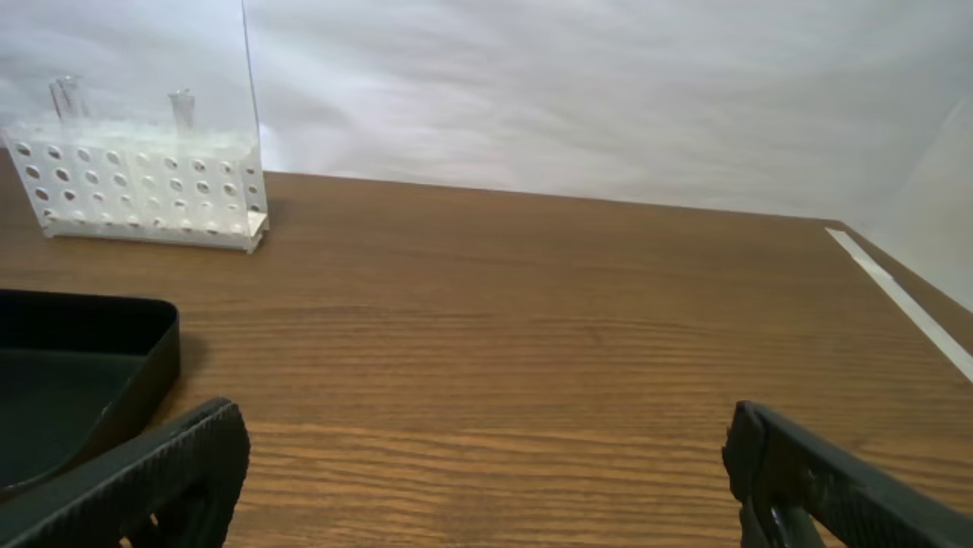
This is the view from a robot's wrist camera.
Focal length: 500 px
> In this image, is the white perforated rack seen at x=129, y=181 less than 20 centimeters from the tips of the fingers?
No.
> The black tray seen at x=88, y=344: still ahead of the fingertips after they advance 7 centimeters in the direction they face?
Yes.
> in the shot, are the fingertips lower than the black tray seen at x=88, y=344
Yes.
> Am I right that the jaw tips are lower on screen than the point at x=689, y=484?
No.
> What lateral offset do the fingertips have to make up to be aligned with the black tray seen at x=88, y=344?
27.1 centimeters to the left to line up with the black tray seen at x=88, y=344.
